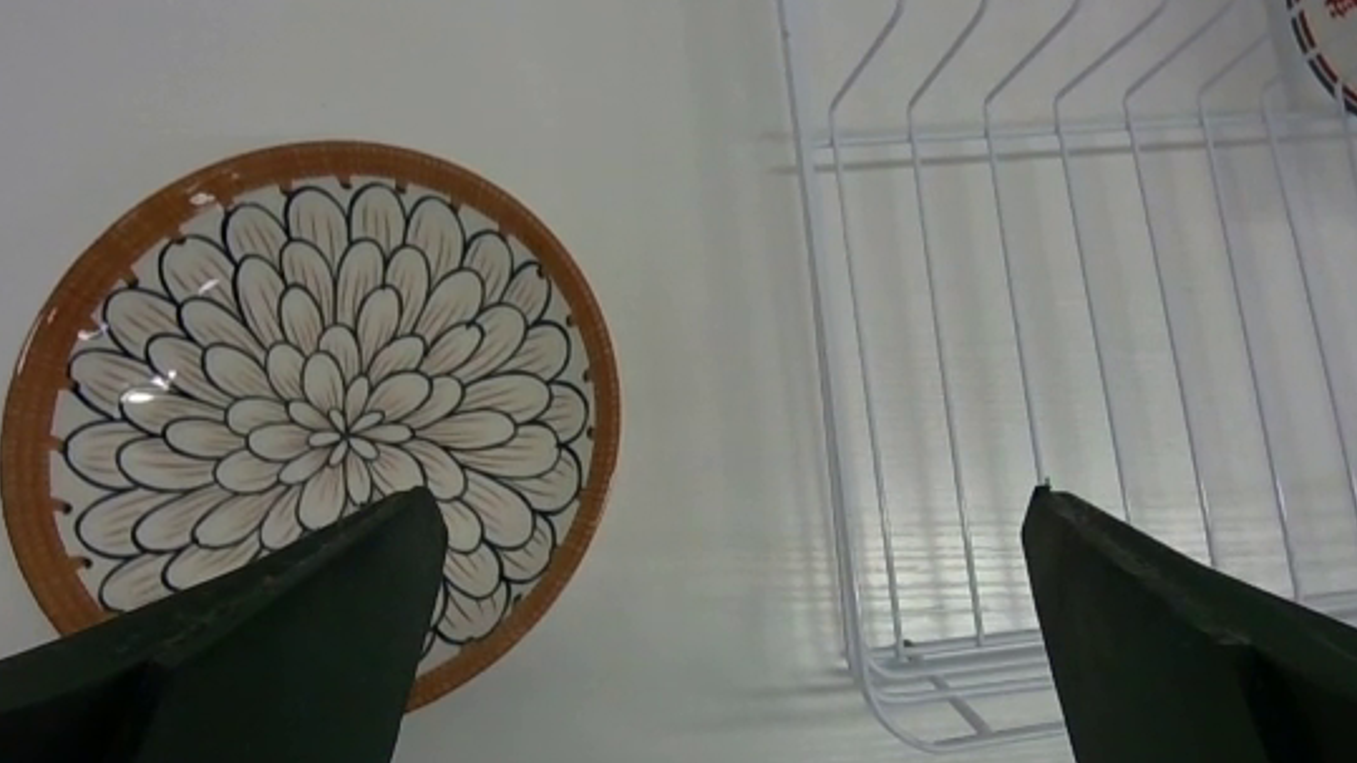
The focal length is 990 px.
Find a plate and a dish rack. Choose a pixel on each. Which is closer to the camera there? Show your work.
Plate: at (318, 328), depth ≈ 36.5 cm
Dish rack: at (1124, 265), depth ≈ 40.3 cm
Compare the depths: 36.5 < 40.3
Closer: plate
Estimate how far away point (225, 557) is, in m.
0.344
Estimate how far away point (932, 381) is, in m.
0.385
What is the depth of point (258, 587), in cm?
10.2
